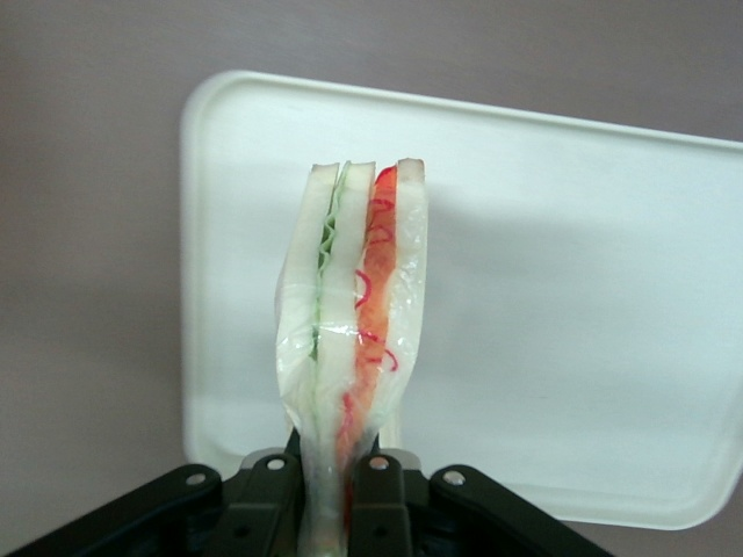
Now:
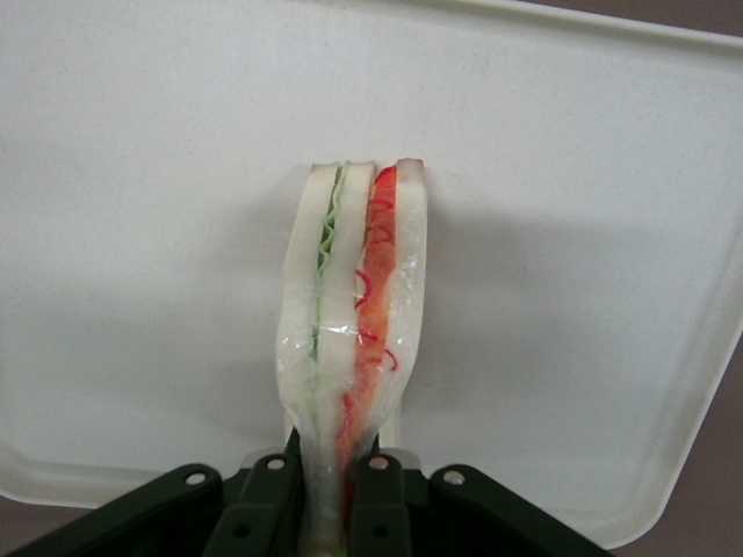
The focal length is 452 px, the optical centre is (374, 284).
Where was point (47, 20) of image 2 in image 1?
[295, 137]
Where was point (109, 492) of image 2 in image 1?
hidden
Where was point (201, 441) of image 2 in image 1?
hidden
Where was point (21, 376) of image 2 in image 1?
[233, 389]
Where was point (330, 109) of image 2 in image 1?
[490, 197]
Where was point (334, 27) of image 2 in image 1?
[500, 140]
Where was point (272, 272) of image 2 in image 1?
[434, 312]
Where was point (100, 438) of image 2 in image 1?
[285, 437]
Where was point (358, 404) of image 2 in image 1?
moved
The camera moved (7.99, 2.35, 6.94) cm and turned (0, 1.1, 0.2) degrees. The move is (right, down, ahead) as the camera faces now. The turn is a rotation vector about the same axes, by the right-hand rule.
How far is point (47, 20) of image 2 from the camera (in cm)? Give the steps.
Match in image 1: (295, 137)
Lens distortion: small
With the camera's turn undone = (295, 137) rotated by (0, -1.1, -0.2) degrees = (286, 137)
Shift in x = 286 − 47 = 239 px
Pixels from centre = 286 − 374 = -88 px
Depth = (focal length × move right − pixels from centre × move ahead) ÷ shift = (452 × 7.99 − (-88) × 6.94) ÷ 239 = (3611.48 − (-610.72)) ÷ 239 = 4222.2 ÷ 239 = 17.7 cm
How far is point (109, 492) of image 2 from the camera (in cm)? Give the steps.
Match in image 1: hidden, so can't triangulate
Estimated depth ≈ 24.9 cm
